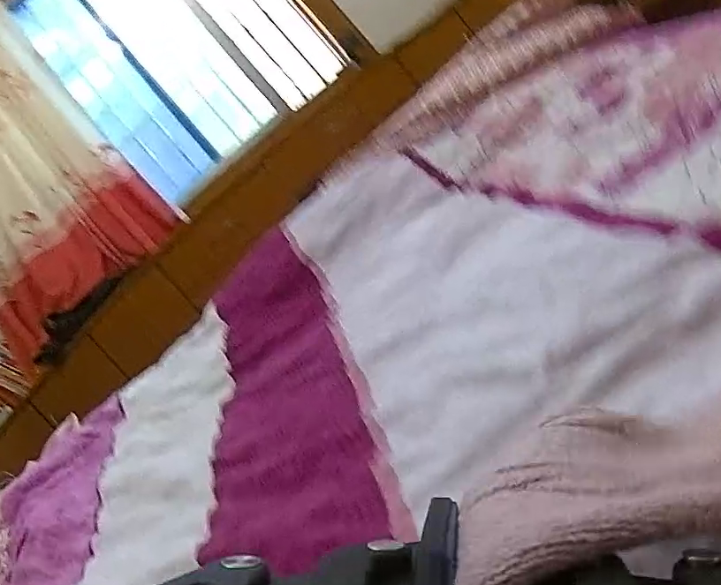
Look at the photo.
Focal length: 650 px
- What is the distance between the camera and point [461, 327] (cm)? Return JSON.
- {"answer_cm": 42.3}
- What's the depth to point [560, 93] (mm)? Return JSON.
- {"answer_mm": 791}
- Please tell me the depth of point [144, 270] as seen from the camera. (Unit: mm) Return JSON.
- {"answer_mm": 2433}
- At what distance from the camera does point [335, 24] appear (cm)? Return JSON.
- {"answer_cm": 275.4}
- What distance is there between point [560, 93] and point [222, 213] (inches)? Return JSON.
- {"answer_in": 71.7}
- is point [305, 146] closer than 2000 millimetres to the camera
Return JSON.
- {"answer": false}
